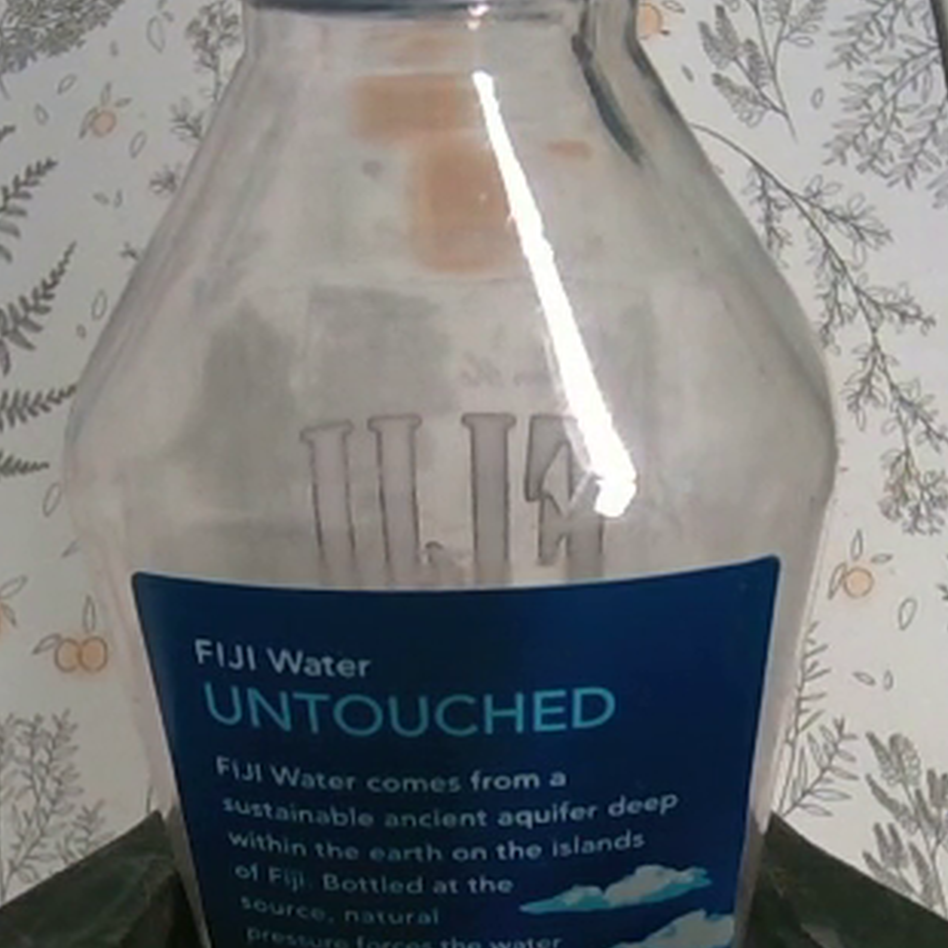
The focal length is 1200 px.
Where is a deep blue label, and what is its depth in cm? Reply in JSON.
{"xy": [469, 799], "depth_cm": 8.0}
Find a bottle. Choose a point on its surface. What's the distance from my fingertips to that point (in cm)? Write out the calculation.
Where the fingertips would meet: at (478, 768), depth ≈ 14.9 cm
Bottle: at (451, 454), depth ≈ 7.2 cm
Ahead = object depth - fingertip depth = 7.2 - 14.9 = -7.7 cm
Right of the fingertips ≈ -0.2 cm
Down from the fingertips ≈ -2.9 cm
Distance = √(ahead² + right² + down²) = √((-7.7)² + (-0.2)² + (-2.9)²) = 8.2 cm
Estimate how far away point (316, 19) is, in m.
0.071
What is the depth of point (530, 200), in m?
0.074
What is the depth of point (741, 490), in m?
0.076
